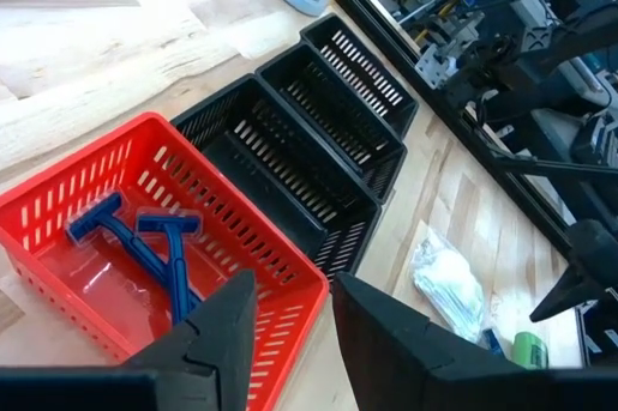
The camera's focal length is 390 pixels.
How distant is the red basket at x=149, y=259 from the gripper fingertips? Answer: 0.138 m.
